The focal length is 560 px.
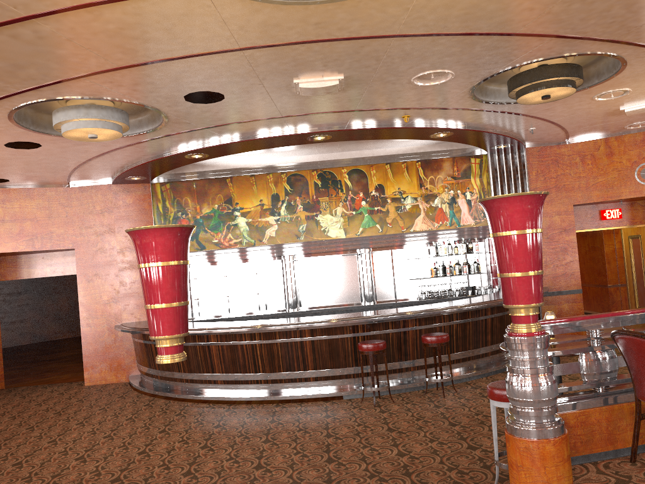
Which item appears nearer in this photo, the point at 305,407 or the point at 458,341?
the point at 305,407

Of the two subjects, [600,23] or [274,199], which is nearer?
[600,23]

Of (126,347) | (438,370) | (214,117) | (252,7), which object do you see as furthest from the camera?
(126,347)

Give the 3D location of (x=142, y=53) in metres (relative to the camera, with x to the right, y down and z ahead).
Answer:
(-1.48, -1.61, 4.61)

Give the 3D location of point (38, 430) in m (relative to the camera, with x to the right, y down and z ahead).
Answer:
(-3.58, 2.27, 7.03)

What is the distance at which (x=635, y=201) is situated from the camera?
1055 centimetres

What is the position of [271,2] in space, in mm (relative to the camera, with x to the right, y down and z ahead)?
(-354, -1728, 3901)

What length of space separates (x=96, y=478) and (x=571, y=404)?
13.4 ft

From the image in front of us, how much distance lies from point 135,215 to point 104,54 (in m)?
5.92

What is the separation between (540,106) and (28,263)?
919 cm

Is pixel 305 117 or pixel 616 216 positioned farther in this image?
pixel 616 216

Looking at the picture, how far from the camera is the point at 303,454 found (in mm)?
5225

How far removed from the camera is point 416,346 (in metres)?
7.52

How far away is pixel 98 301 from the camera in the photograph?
32.8 feet

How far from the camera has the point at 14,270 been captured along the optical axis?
10.4 metres

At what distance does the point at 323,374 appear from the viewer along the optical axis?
24.2 ft

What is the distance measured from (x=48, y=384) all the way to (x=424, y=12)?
32.5 ft

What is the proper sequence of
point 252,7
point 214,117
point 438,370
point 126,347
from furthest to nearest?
point 126,347 → point 438,370 → point 214,117 → point 252,7

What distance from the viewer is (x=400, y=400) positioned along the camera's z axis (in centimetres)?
691

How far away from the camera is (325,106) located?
21.6 feet

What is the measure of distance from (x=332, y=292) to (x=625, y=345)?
24.5ft

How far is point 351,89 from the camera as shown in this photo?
19.8 feet

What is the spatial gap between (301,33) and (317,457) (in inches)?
145
